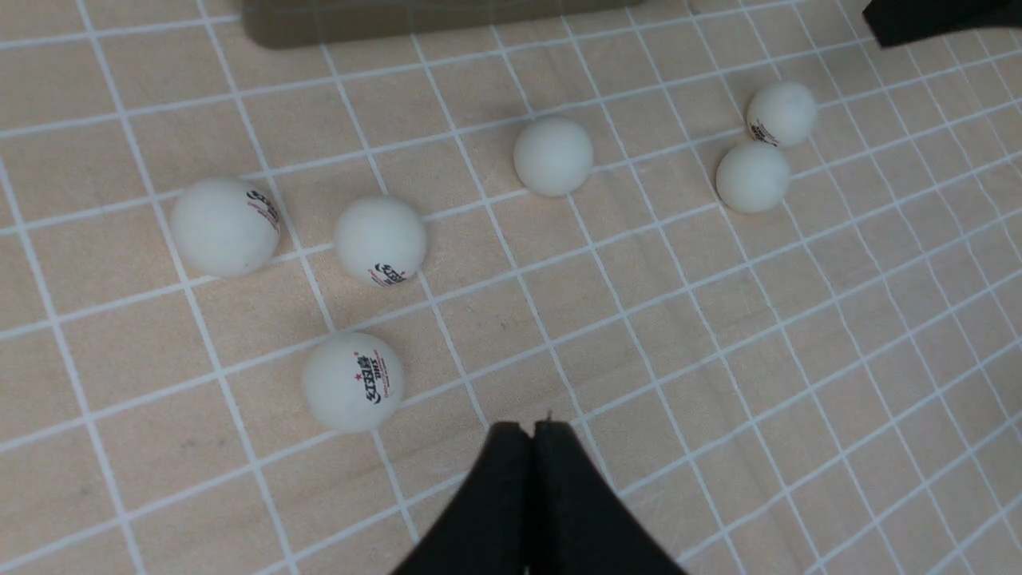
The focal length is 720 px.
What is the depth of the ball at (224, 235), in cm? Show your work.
Physical size ≈ 3.8 cm
Endpoints: (224, 178), (224, 276)
Apparent size = 276 − 178 = 98 px
Distance = focal length × physical size / apparent size = 720 × 3.8 / 98 = 27.9 cm
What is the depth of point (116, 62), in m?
0.316
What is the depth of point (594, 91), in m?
0.419
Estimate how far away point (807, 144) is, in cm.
48.0
